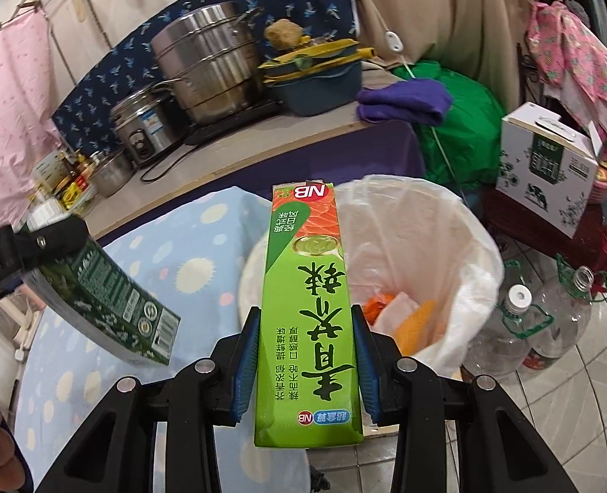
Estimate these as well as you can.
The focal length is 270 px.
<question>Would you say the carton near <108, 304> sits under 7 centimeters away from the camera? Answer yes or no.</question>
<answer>no</answer>
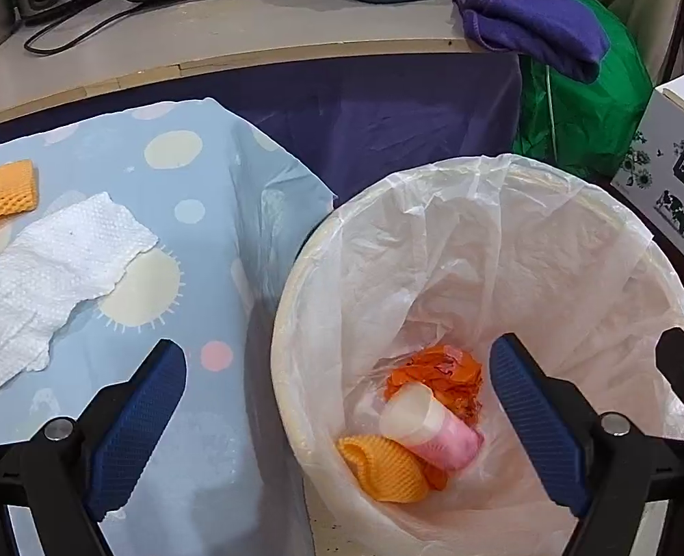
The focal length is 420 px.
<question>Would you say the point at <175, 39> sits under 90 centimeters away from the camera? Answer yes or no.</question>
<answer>yes</answer>
